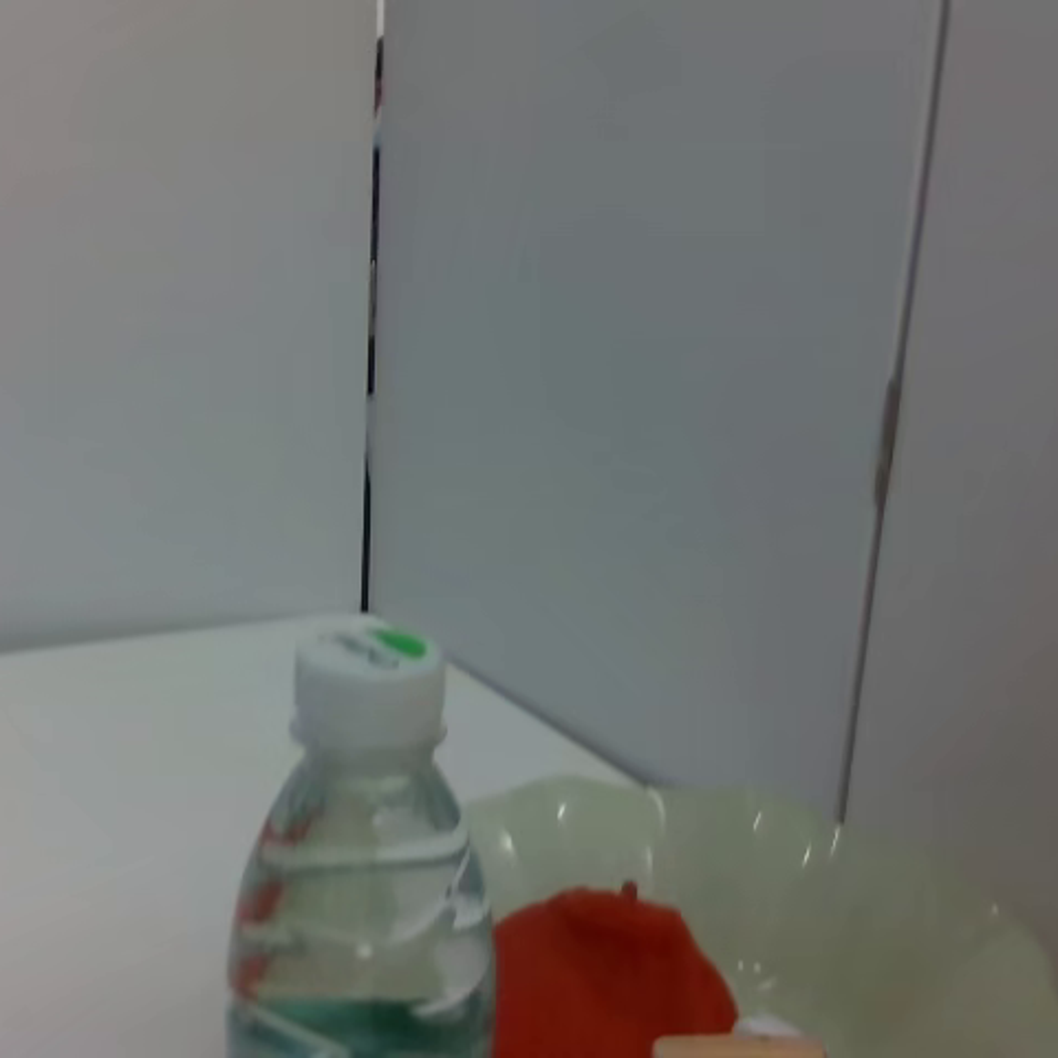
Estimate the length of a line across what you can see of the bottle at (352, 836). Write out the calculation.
True size ≈ 4.7 cm
Edge pixels: (258, 836), (470, 836)
Size in pixels = 470 - 258 = 212 px
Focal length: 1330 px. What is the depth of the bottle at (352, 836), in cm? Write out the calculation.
Distance = focal length * true size / size in pixels = 1330 * 4.7 / 212 = 29.5 cm
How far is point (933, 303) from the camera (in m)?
0.467
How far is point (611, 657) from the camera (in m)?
0.650
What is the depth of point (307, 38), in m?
0.775
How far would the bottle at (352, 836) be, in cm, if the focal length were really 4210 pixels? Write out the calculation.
Distance = focal length * true size / size in pixels = 4210 * 4.7 / 212 = 93.3 cm
